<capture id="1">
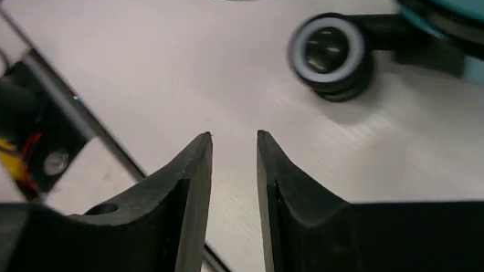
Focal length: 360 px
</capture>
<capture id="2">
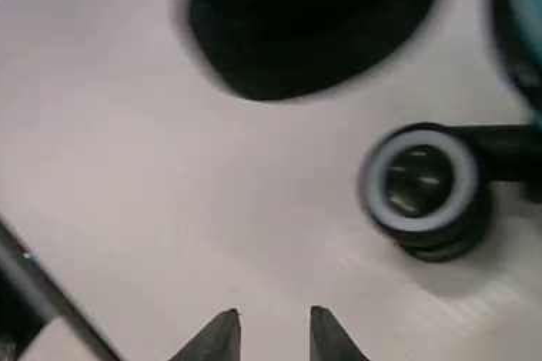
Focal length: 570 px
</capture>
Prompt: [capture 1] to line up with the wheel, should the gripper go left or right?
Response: right

